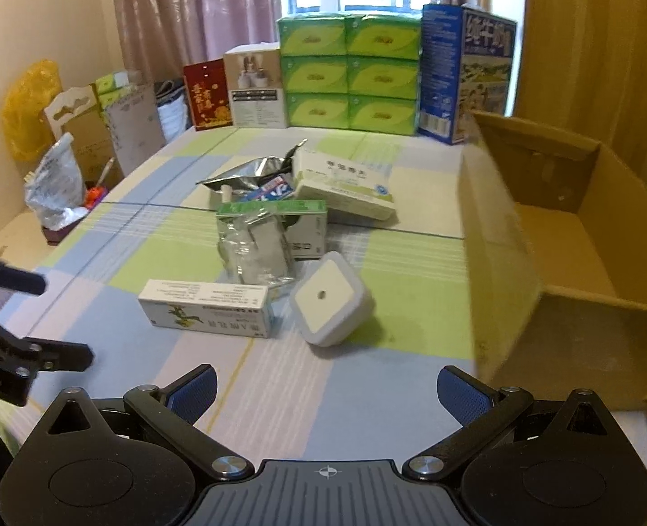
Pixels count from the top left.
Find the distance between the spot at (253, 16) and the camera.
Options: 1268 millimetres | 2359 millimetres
1268 millimetres
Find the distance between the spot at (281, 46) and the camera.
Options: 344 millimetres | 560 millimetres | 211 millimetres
560 millimetres
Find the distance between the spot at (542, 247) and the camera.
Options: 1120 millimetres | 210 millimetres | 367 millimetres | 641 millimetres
367 millimetres
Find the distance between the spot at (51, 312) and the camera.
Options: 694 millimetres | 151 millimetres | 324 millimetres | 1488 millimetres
324 millimetres
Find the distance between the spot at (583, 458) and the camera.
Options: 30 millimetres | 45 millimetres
45 millimetres
